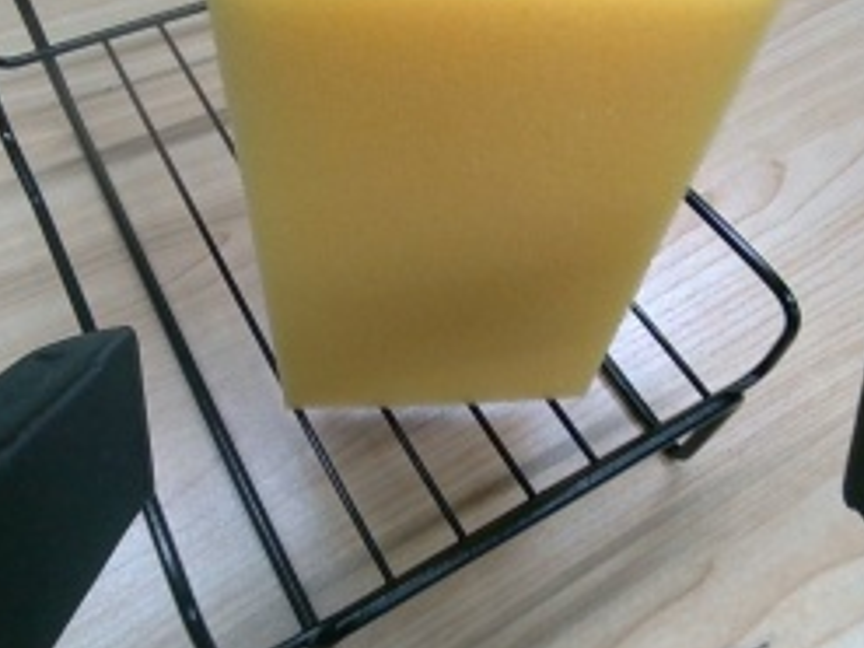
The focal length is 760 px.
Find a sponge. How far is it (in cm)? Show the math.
Position in the image: (473, 141)
Edges: (239, 150), (704, 150)
Size in the image = 704 - 239 = 465 px
True size ≈ 6.6 cm
Distance from the camera = focal length * true size / size in the image = 760 * 6.6 / 465 = 10.8 cm
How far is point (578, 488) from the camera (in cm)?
15.5
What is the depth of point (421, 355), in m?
0.15
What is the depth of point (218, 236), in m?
0.24
